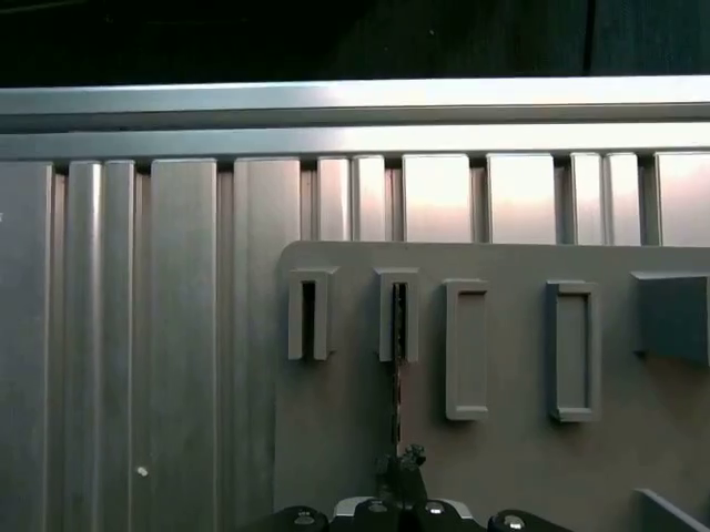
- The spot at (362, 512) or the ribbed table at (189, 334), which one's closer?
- The spot at (362, 512).
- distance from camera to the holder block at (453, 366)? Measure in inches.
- 7.3in.
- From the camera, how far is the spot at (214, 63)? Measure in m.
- 1.027m.
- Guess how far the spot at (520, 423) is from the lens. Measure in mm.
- 195mm.
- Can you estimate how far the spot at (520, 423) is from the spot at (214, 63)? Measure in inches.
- 42.5in.
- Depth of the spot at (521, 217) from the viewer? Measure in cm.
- 20.3cm.
